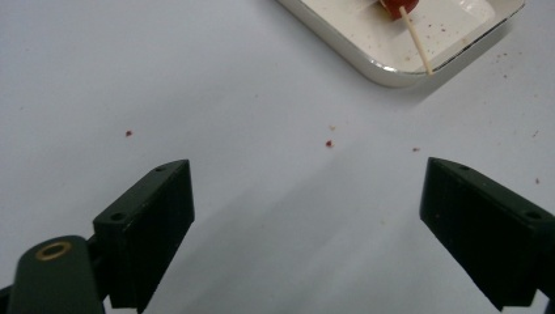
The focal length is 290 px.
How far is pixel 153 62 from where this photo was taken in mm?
164

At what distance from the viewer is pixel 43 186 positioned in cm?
12.6

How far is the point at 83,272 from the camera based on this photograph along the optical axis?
52 millimetres

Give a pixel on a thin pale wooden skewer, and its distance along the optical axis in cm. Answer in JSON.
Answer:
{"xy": [418, 43], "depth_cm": 18.1}

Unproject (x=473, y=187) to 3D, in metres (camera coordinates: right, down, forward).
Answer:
(0.052, 0.008, 0.075)

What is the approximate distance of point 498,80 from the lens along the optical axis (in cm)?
18.0

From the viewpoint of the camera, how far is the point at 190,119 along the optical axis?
14.8cm

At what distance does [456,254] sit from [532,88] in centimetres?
16.4

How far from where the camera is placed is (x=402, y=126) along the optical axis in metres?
0.16

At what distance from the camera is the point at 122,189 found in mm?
128

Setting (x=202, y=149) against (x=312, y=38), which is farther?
(x=312, y=38)

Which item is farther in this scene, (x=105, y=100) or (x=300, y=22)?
(x=300, y=22)

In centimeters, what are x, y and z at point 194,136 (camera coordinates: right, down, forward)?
(-4.2, -1.0, 14.4)

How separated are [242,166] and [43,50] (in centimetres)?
13.6

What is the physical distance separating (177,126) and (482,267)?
13.5 centimetres

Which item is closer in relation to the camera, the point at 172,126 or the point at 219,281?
the point at 219,281

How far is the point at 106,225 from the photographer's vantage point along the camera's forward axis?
0.200 ft

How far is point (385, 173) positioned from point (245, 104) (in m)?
0.08
